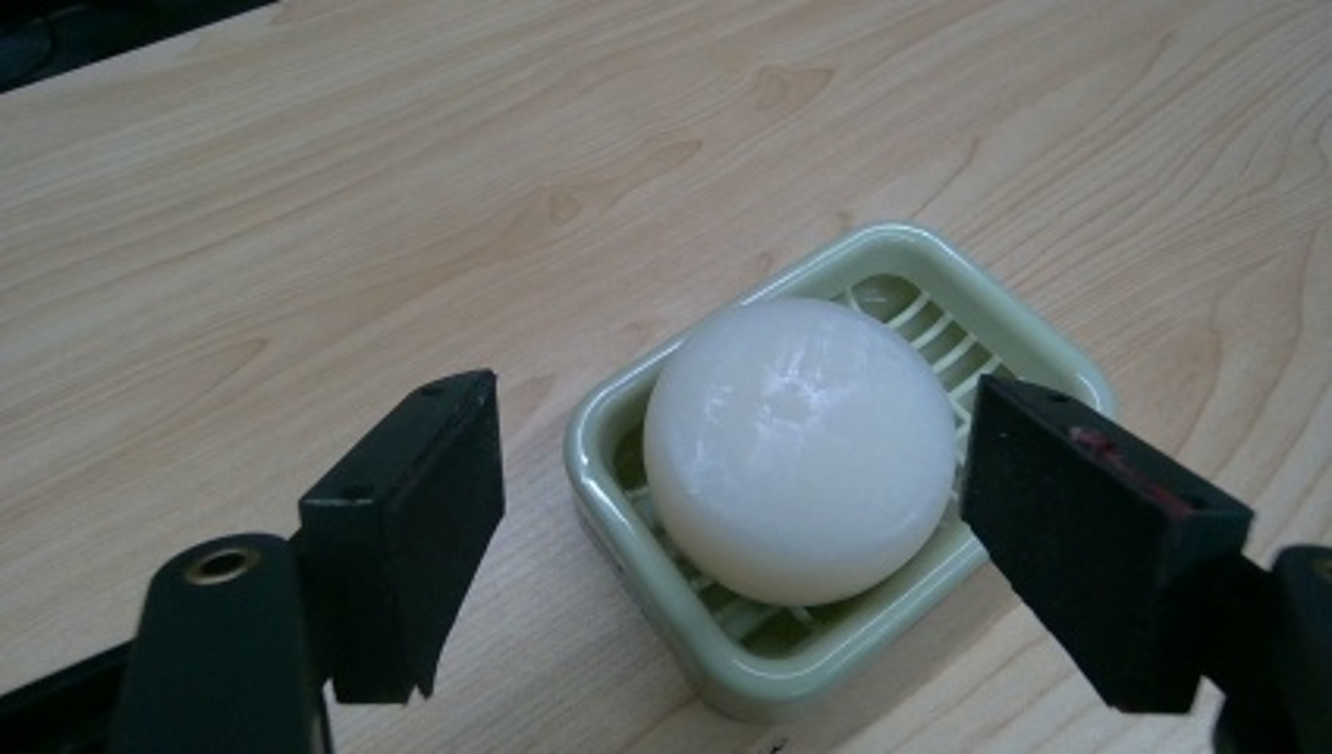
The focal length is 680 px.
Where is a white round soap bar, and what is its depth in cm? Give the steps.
Pixel: (796, 431)
Edges: (645, 452), (953, 452)
Span in the image = 953 − 645 = 308 px
Physical span ≈ 6.3 cm
Depth = focal length × physical span / span in the image = 680 × 6.3 / 308 = 13.9 cm
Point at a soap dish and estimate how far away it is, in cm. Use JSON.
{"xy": [764, 655], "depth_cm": 14.5}
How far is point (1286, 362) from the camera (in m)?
0.20
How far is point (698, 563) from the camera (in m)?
0.14
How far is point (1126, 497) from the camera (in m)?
0.07
